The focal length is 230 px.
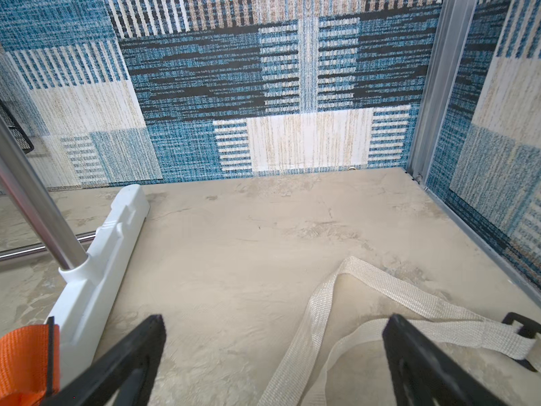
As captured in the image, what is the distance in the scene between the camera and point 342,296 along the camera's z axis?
241 mm

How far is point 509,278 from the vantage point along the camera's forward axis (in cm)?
23.6

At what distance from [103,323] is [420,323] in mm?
314

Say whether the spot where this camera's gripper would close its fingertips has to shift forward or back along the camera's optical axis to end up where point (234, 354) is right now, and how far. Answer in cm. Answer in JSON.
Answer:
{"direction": "forward", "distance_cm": 11.0}

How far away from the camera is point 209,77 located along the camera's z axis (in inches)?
16.99

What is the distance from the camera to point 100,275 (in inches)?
10.13

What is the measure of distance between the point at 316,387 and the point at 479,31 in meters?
0.478

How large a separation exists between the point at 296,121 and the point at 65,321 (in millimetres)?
428

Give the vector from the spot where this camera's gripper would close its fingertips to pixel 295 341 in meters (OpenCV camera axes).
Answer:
(0.021, 0.068, 0.114)

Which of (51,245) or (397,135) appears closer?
(51,245)

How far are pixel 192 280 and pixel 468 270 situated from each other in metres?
0.316

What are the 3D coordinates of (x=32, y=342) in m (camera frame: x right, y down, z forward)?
(-0.153, 0.083, 0.150)

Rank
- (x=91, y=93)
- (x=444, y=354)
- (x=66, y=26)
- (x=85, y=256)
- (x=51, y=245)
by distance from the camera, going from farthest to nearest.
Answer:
(x=91, y=93) → (x=66, y=26) → (x=85, y=256) → (x=51, y=245) → (x=444, y=354)

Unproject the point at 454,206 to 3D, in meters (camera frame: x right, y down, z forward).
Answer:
(0.328, 0.006, 0.397)

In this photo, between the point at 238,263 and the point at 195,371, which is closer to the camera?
the point at 195,371

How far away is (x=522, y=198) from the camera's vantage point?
0.920ft

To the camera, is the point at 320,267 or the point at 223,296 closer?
the point at 223,296

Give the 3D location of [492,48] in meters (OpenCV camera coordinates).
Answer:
(0.306, -0.199, 0.306)

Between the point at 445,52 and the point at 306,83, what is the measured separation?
9.04 inches

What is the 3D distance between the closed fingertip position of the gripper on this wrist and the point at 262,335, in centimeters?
13.9

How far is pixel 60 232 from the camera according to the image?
0.217 m

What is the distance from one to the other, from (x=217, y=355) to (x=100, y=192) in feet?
1.451

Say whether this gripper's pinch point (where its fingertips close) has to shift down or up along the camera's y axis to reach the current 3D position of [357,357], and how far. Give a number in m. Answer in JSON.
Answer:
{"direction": "down", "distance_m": 0.072}

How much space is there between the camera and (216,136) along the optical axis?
0.485 meters

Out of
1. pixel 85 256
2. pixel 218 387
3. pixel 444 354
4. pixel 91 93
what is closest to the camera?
pixel 444 354

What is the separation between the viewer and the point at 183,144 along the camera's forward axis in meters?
0.497

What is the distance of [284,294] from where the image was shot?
250mm
